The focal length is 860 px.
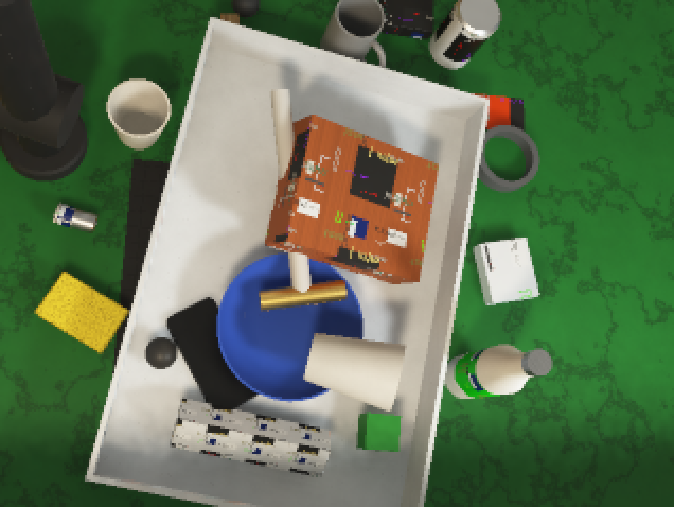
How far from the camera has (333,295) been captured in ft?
3.622

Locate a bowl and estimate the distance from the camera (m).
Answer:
(280,334), 1.134 m

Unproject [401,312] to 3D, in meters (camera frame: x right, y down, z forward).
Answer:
(0.088, 0.081, 1.182)

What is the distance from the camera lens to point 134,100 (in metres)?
1.127

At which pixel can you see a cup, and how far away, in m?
(357, 368), 1.032 m

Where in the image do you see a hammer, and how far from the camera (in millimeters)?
[295,259], 1095 millimeters

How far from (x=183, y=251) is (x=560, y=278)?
1.776ft

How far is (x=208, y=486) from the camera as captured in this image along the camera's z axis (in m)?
1.078

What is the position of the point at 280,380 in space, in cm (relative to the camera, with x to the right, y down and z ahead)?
(-7.2, 16.3, 111.0)

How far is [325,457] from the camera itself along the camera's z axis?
3.499 ft

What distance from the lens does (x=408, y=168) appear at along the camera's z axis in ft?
3.722

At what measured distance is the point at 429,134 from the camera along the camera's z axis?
1.248m

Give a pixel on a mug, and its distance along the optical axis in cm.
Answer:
(357, 22), 122.7 cm

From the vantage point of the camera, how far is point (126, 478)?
41.68 inches

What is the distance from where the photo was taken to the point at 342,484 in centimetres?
111.6
